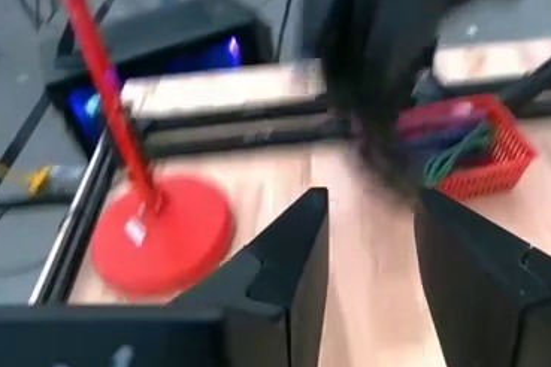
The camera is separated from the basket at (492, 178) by 499 millimetres.
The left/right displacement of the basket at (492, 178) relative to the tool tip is 155 millimetres to the right.
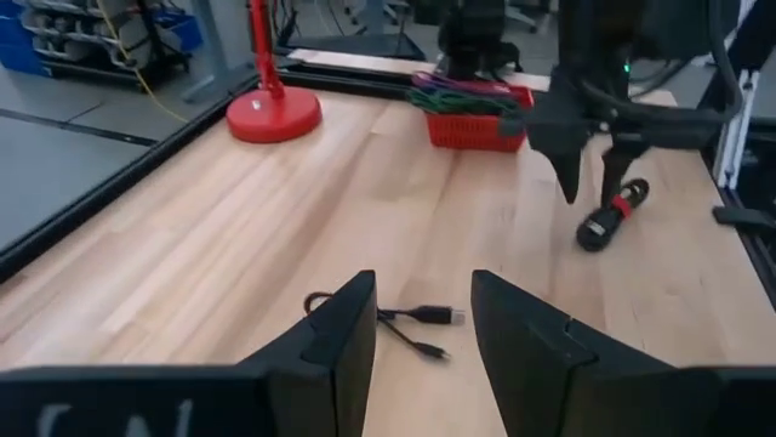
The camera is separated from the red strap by 436 millimetres.
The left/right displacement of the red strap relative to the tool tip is 251 millimetres to the right.
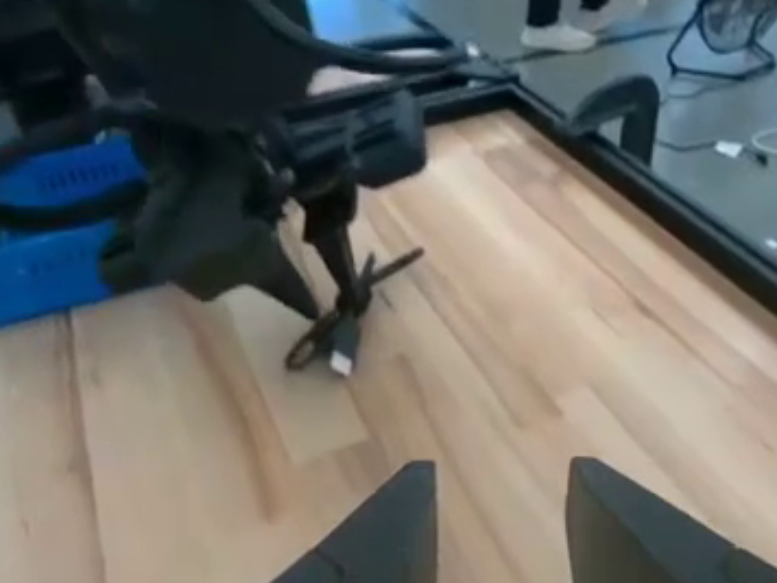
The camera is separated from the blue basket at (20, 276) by 408 millimetres.
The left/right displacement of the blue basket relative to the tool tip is 254 millimetres to the left.
